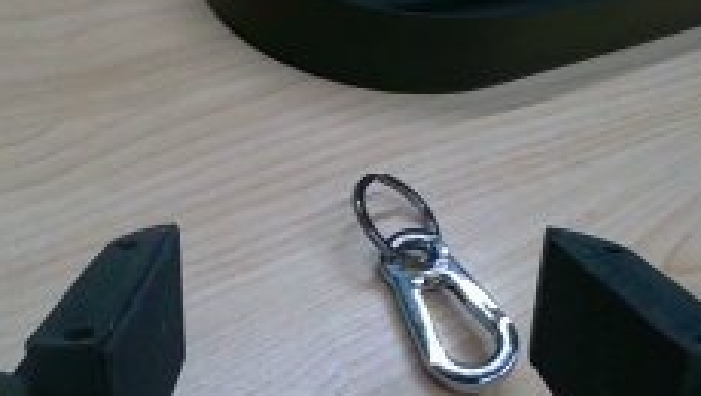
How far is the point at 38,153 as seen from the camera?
0.188m

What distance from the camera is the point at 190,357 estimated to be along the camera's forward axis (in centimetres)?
15.0

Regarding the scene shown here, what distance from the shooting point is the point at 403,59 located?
0.232 m

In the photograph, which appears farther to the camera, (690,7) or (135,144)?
(690,7)

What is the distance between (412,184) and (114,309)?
144mm

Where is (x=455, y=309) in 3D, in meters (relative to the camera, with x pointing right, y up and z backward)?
(0.027, -0.029, -0.176)

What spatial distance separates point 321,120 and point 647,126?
0.404 ft

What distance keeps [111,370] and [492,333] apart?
4.54 inches

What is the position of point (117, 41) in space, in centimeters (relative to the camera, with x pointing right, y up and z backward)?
(-8.4, 5.6, -23.5)

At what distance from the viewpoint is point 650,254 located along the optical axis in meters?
0.205

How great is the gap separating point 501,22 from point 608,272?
0.537ft

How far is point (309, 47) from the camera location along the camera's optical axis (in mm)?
234

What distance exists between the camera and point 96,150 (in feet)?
0.634

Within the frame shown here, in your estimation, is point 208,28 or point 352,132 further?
point 208,28

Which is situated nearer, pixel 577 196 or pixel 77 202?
pixel 77 202

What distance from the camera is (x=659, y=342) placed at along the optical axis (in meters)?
0.074

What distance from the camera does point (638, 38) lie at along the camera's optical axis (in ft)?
0.974
